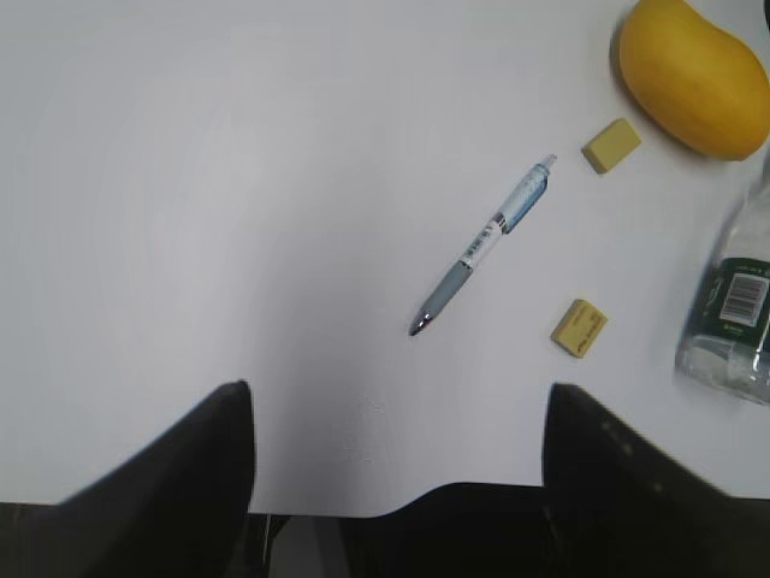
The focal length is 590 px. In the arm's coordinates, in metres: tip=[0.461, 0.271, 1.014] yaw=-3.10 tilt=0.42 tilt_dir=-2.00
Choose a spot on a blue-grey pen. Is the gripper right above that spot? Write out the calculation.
Blue-grey pen: at (531, 189)
Going straight down, the gripper lands at: (311, 322)
Error right in the image ≈ 0.138 m
Error up in the image ≈ 0.084 m
Image right, in the arm's axes = (cos(yaw), sin(yaw)) = (cos(-3.10), sin(-3.10)) = (-0.999, -0.042)
Image up, in the arm's axes = (-sin(yaw), cos(yaw)) = (0.042, -0.999)
Move = error right × image right + error up × image up = 0.138 × (-0.999, -0.042) + 0.084 × (0.042, -0.999) = (-0.134, -0.090) m
Goal = tip + move = (0.461, 0.271) + (-0.134, -0.090) = (0.327, 0.181) m
Distance to move = √((-0.134)² + (-0.090)²) = 0.161 m
Lined up (within 0.02 m)? 0.161 ≥ 0.02, so no
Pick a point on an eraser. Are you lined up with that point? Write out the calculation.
Eraser: at (581, 324)
Going straight down, the gripper lands at: (311, 322)
Error right in the image ≈ 0.171 m
Error up in the image ≈ -0.001 m
Image right, in the arm's axes = (cos(yaw), sin(yaw)) = (cos(-3.10), sin(-3.10)) = (-0.999, -0.042)
Image up, in the arm's axes = (-sin(yaw), cos(yaw)) = (0.042, -0.999)
Move = error right × image right + error up × image up = 0.171 × (-0.999, -0.042) + (-0.001) × (0.042, -0.999) = (-0.171, -0.006) m
Goal = tip + move = (0.461, 0.271) + (-0.171, -0.006) = (0.290, 0.265) m
Distance to move = √((-0.171)² + (-0.006)²) = 0.171 m
Lined up (within 0.02 m)? 0.171 ≥ 0.02, so no
